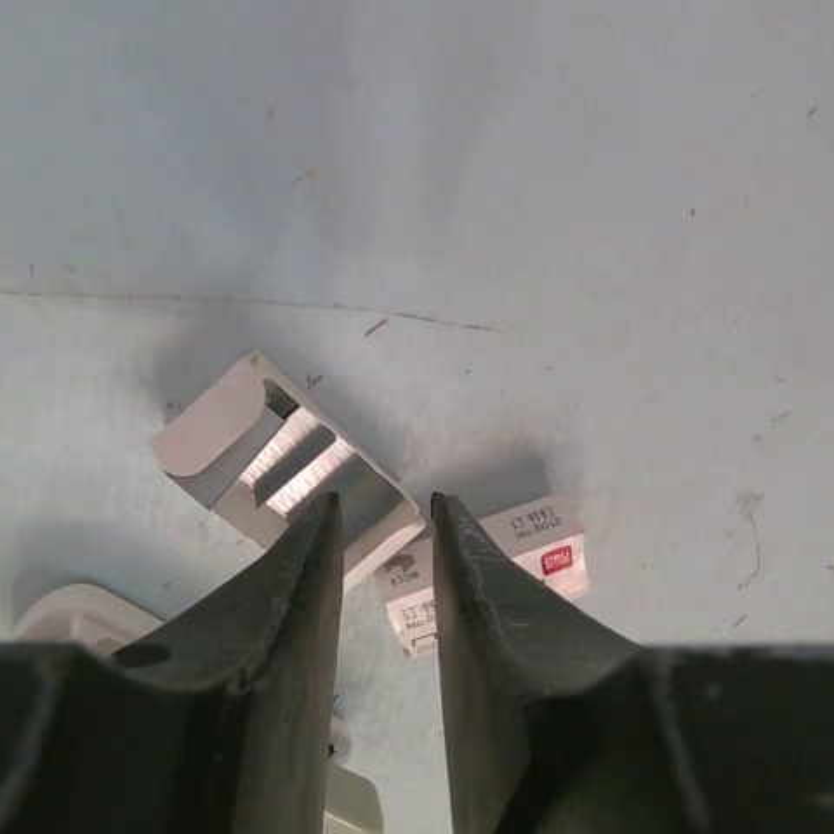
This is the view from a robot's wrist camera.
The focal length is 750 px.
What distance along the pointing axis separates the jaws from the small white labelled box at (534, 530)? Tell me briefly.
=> 2.1 cm forward.
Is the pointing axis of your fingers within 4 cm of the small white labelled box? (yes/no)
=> No
